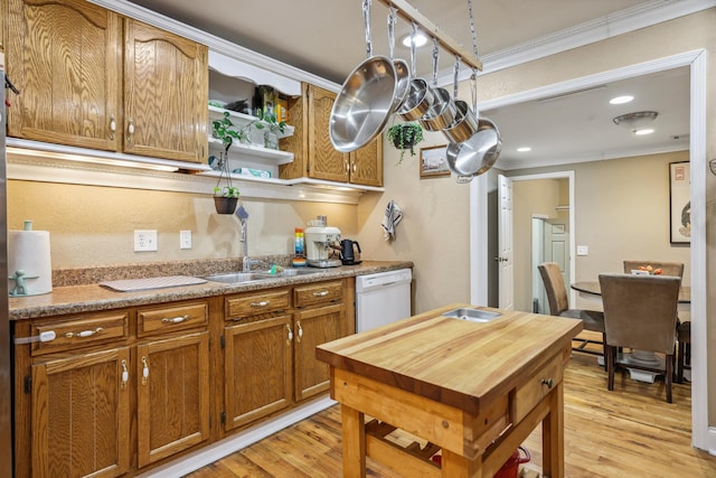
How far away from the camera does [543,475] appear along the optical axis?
1.67 meters

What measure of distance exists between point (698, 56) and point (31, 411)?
3584 millimetres

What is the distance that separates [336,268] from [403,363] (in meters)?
1.83

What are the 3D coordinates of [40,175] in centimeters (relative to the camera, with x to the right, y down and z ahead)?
(-163, -33, 195)

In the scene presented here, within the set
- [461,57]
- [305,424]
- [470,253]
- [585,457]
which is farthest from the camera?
[470,253]

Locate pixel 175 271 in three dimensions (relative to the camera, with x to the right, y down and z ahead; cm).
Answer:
(-117, 21, 244)

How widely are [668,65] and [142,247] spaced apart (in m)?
3.25

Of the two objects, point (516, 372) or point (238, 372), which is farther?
point (238, 372)

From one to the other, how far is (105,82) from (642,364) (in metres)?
4.22

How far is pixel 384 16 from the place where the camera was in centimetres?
224

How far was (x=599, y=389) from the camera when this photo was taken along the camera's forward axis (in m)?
2.97

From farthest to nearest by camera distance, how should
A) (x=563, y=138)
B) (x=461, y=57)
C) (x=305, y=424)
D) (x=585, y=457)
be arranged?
1. (x=563, y=138)
2. (x=305, y=424)
3. (x=585, y=457)
4. (x=461, y=57)

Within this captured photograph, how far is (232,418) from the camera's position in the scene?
209cm

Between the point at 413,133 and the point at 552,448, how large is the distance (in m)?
2.23

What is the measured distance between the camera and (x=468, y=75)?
2.94 m

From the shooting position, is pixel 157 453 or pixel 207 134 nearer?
pixel 157 453

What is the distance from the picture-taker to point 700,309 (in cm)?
212

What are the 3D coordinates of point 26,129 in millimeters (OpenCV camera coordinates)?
(-1469, -486, 1685)

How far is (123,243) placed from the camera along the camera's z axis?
7.44 feet

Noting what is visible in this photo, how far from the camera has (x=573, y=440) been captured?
88.7 inches

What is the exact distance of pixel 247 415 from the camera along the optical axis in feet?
7.08

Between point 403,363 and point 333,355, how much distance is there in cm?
23

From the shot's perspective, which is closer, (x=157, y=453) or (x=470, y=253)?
(x=157, y=453)
